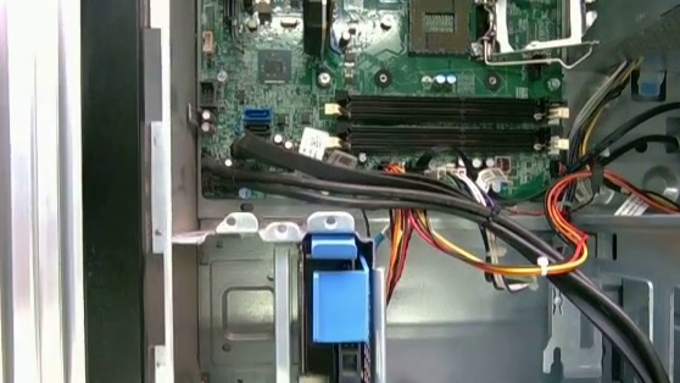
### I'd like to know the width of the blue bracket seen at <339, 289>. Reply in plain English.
2 centimetres

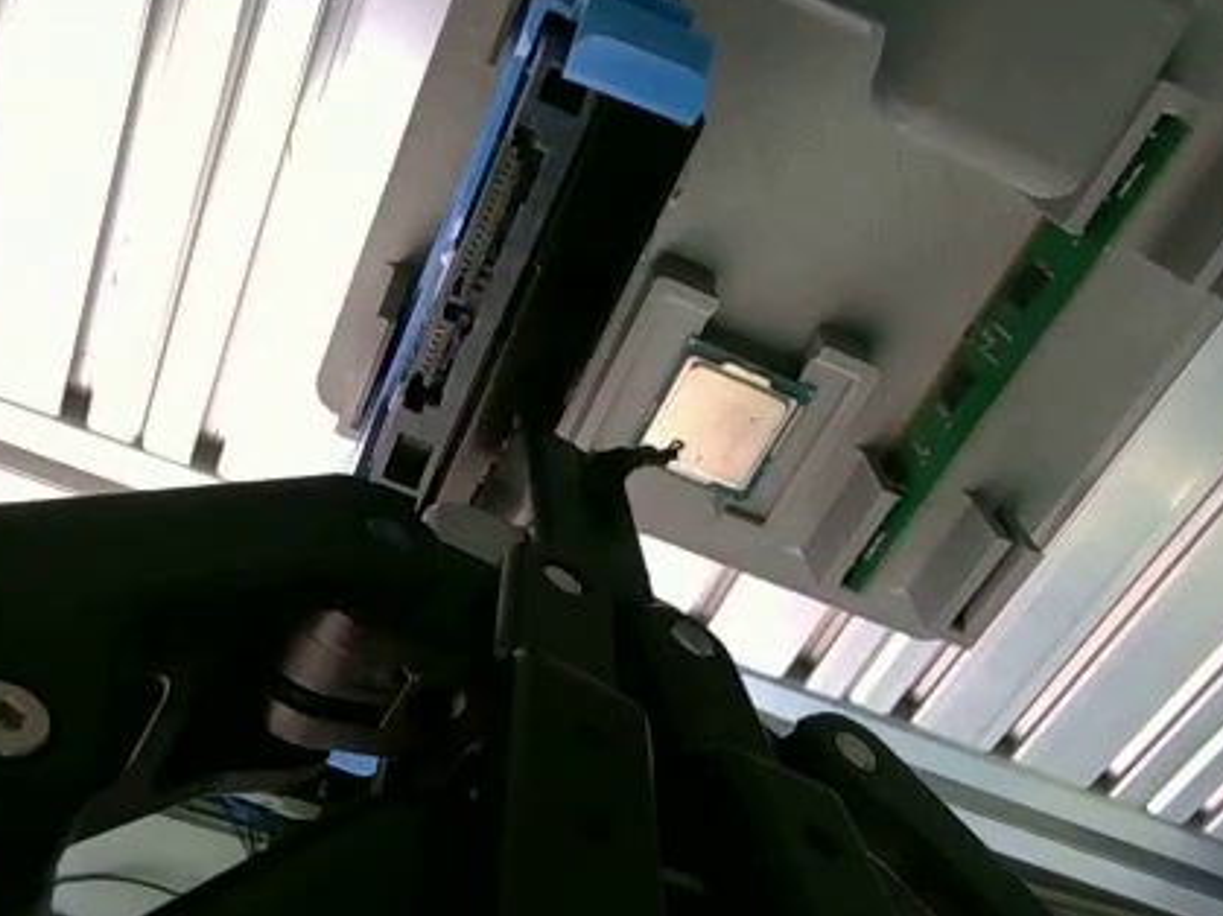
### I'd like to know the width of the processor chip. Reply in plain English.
3 centimetres

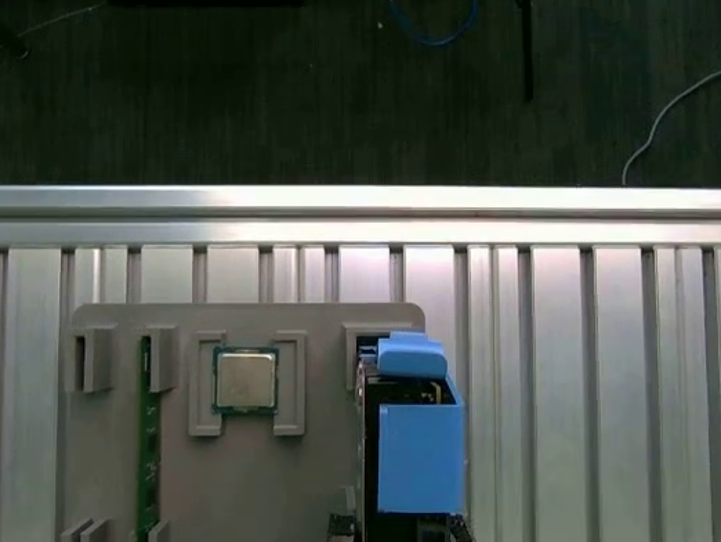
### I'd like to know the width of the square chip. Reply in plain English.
3 centimetres

